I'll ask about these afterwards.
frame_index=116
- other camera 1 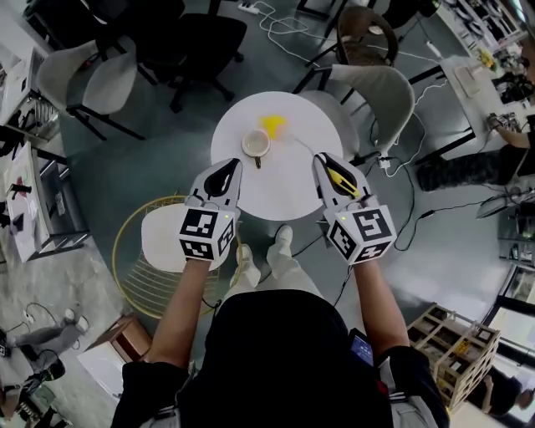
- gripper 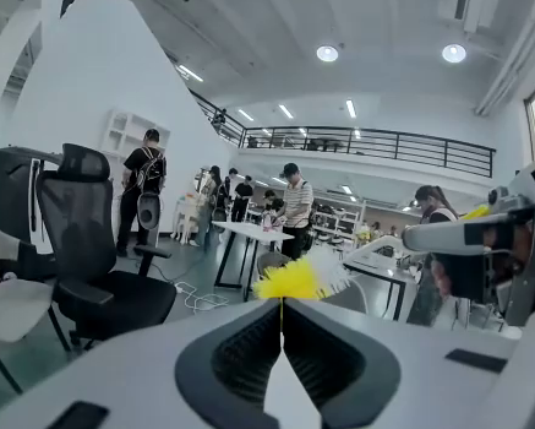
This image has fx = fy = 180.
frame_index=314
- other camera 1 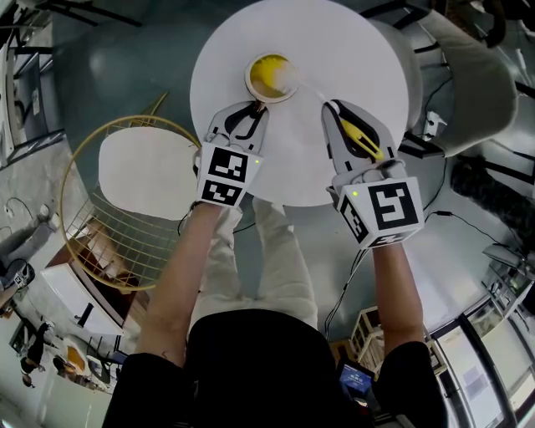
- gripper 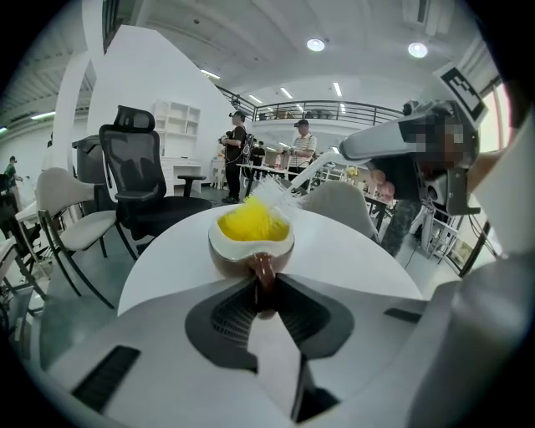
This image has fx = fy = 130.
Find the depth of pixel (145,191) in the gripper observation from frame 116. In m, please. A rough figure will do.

2.0m.

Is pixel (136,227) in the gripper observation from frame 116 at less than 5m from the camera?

Yes.

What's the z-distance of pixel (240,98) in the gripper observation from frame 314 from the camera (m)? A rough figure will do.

4.1m.

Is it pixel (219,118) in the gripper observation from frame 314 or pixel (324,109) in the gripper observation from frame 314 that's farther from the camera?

Pixel (324,109) in the gripper observation from frame 314.

